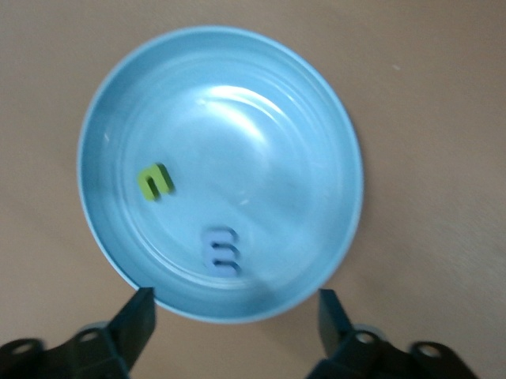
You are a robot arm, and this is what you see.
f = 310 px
> How wide must the gripper open to fit around the blue plate?
roughly 7.7 inches
> hey which is further back, the blue plate or the green letter at (155,181)
the green letter
> What's the camera's distance to the pale blue letter at (219,250)?
roughly 9.1 inches
> Estimate the real-world distance between the blue plate at (332,142) and the pale blue letter at (219,250).
roughly 4.4 inches
